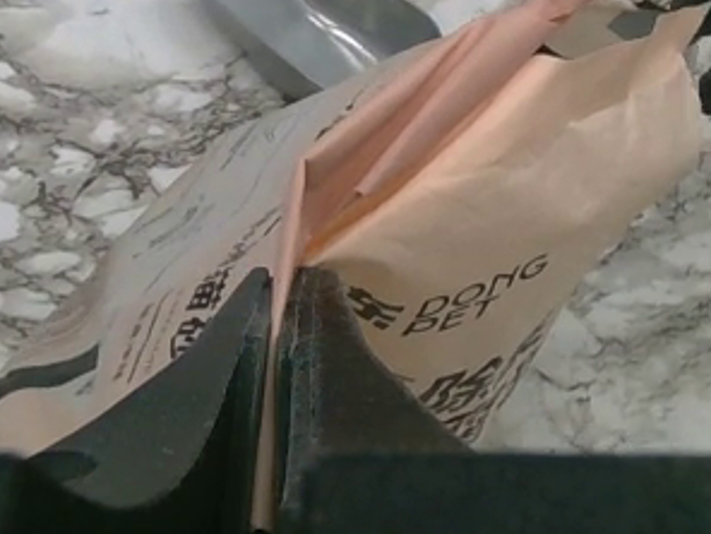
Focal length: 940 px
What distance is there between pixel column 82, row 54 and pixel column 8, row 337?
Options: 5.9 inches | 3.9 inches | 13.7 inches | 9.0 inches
5.9 inches

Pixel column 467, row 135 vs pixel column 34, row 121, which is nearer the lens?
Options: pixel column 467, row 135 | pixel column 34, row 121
pixel column 467, row 135

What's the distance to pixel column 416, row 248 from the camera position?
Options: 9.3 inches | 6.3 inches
6.3 inches

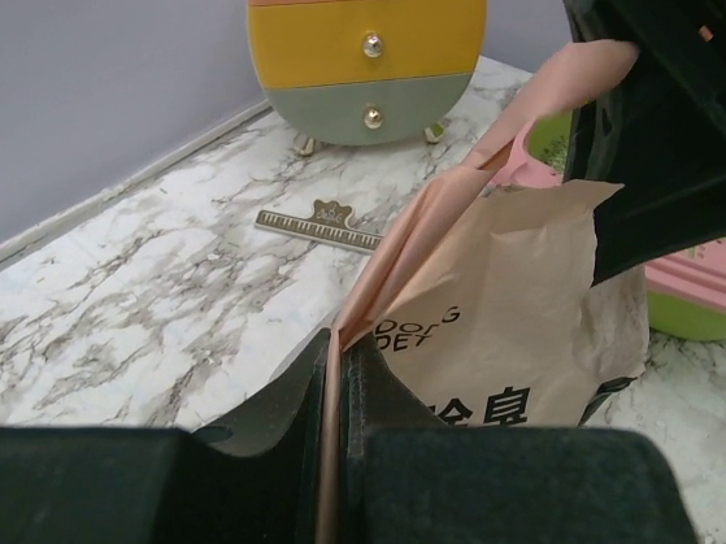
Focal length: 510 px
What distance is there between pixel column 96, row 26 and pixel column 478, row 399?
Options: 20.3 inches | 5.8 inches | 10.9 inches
20.3 inches

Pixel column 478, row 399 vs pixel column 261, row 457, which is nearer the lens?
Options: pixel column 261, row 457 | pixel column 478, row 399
pixel column 261, row 457

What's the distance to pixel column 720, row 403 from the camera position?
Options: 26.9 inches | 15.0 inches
15.0 inches

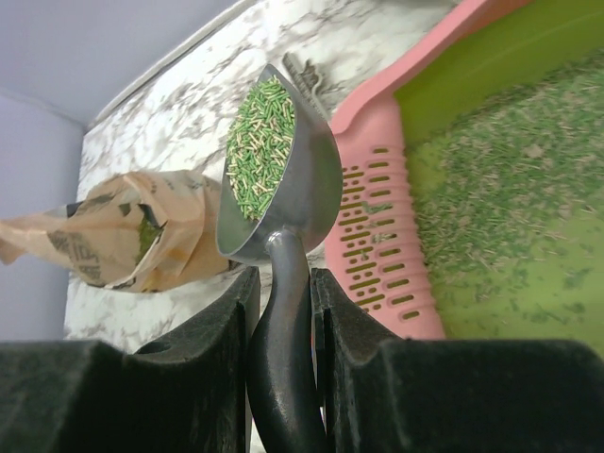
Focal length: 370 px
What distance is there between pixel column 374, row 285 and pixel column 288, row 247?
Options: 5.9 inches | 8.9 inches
5.9 inches

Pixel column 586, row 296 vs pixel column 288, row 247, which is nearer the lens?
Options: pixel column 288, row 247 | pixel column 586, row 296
pixel column 288, row 247

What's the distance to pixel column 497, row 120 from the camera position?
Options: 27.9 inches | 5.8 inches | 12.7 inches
12.7 inches

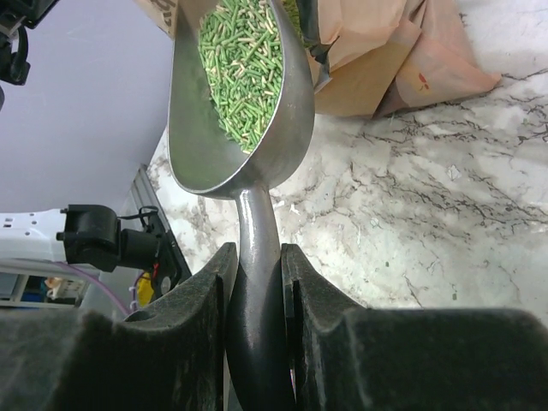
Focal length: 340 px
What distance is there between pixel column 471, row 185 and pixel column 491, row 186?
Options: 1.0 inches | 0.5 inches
0.5 inches

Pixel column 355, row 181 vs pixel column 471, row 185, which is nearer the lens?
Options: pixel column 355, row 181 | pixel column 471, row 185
pixel column 471, row 185

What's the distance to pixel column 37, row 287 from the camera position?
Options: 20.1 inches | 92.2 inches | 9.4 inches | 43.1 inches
92.2 inches

